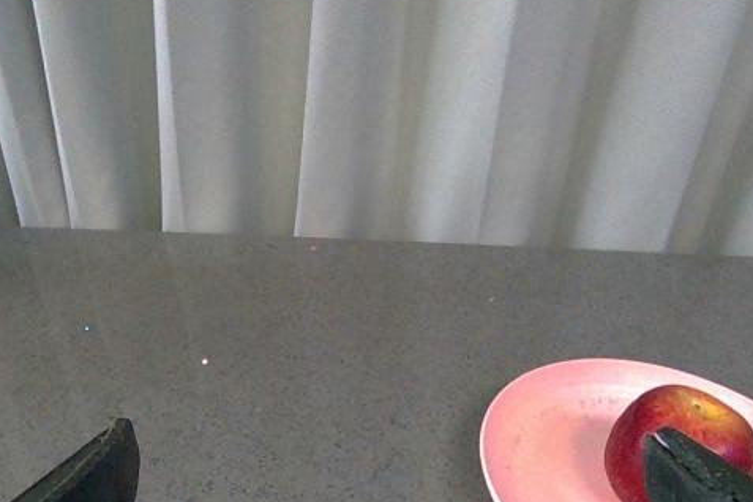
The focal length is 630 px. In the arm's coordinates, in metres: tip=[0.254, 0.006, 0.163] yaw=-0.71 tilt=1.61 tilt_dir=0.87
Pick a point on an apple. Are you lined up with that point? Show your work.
Apple: at (684, 408)
Spot straight below the gripper: below the image
Gap right in the image: about 0.201 m
Gap up in the image: about 0.217 m
Image right, in the arm's axes = (cos(yaw), sin(yaw)) = (cos(-0.71), sin(-0.71)) = (0.758, -0.652)
Image up, in the arm's axes = (-sin(yaw), cos(yaw)) = (0.652, 0.758)
Move = gap right * image right + gap up * image up = 0.201 * (0.758, -0.652) + 0.217 * (0.652, 0.758) = (0.294, 0.033) m
New position = tip + move = (0.254, 0.006) + (0.294, 0.033) = (0.548, 0.039) m
Length of the move = sqrt(0.294^2 + 0.033^2) = 0.296 m
Lined up (within 0.02 m)? 0.296 >= 0.02, so no
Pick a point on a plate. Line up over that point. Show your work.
Plate: at (551, 419)
Spot straight below the gripper: below the image
Gap right in the image: about 0.161 m
Gap up in the image: about 0.293 m
Image right, in the arm's axes = (cos(yaw), sin(yaw)) = (cos(-0.71), sin(-0.71)) = (0.758, -0.652)
Image up, in the arm's axes = (-sin(yaw), cos(yaw)) = (0.652, 0.758)
Move = gap right * image right + gap up * image up = 0.161 * (0.758, -0.652) + 0.293 * (0.652, 0.758) = (0.313, 0.117) m
New position = tip + move = (0.254, 0.006) + (0.313, 0.117) = (0.567, 0.123) m
Length of the move = sqrt(0.313^2 + 0.117^2) = 0.334 m
Lined up before moving (within 0.02 m)? 0.334 >= 0.02, so no
